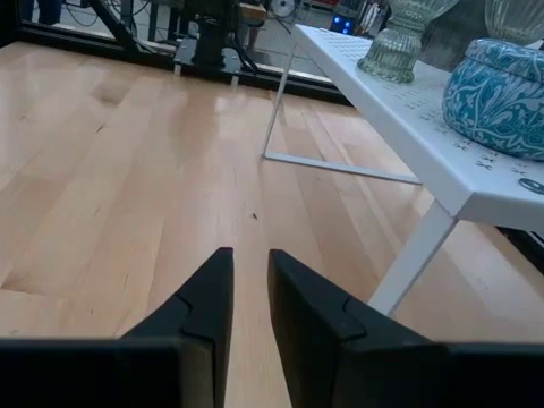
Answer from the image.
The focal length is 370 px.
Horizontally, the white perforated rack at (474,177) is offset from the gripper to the right.
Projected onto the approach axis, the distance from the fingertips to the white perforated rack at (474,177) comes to 3.1 cm.
